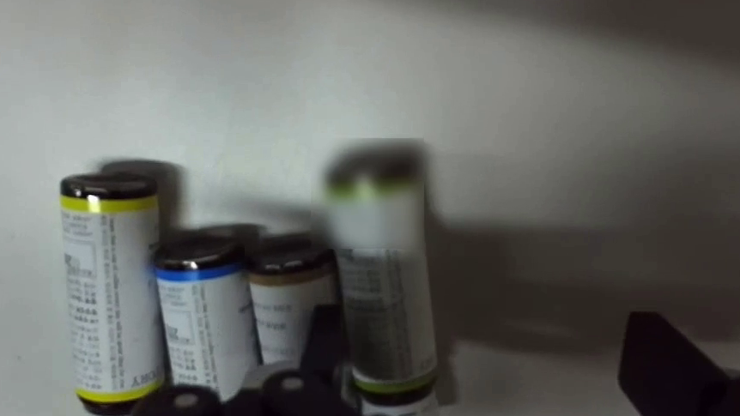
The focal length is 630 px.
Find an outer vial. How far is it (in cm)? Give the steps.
Position in the image: (111, 204)
Edges: (107, 174), (118, 415)
Span in pixels = sqrt((118 - 107)^2 + (415 - 174)^2) = 241 px
Real span ≈ 6.5 cm
Distance from the camera = focal length * real span / span in pixels = 630 * 6.5 / 241 = 17.0 cm
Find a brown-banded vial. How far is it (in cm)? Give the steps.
Position in the image: (294, 274)
Edges: (253, 304), (337, 296)
Span in pixels = sqrt((337 - 253)^2 + (304 - 296)^2) = 84 px
Real span ≈ 2.2 cm
Distance from the camera = focal length * real span / span in pixels = 630 * 2.2 / 84 = 16.5 cm
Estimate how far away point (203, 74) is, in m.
0.17
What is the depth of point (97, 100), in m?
0.17
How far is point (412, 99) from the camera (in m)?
0.16
